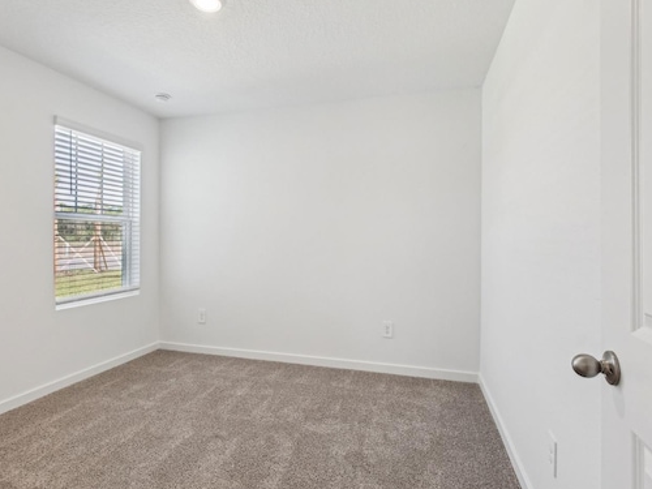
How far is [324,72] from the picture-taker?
2.75 metres

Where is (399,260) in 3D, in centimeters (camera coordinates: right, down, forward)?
(62, 13, 321)

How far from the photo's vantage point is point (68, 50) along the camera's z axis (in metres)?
2.37

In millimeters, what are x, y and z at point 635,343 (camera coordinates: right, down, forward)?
(539, 173, 675)

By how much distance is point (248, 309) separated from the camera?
3.57m

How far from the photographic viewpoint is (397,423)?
2.36 m

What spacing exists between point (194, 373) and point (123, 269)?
47.8 inches

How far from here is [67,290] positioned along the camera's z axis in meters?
2.85

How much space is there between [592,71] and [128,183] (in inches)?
139

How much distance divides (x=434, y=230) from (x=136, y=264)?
2.80 m

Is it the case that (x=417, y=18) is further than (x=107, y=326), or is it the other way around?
(x=107, y=326)

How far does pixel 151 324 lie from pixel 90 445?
1.80 meters

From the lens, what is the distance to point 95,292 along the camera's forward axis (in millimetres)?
3112

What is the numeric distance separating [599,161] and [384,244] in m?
2.21

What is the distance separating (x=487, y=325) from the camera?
277 cm

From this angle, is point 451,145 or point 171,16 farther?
point 451,145

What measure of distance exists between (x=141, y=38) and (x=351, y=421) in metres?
2.72

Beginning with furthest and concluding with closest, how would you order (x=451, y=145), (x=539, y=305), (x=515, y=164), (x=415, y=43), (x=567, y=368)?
1. (x=451, y=145)
2. (x=415, y=43)
3. (x=515, y=164)
4. (x=539, y=305)
5. (x=567, y=368)

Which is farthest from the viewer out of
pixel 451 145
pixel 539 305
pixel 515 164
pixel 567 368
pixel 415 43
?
pixel 451 145

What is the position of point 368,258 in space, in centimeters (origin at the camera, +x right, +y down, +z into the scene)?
(37, 12, 328)

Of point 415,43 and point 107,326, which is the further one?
point 107,326

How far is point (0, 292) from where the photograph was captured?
2338mm

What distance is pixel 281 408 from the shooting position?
2524 millimetres
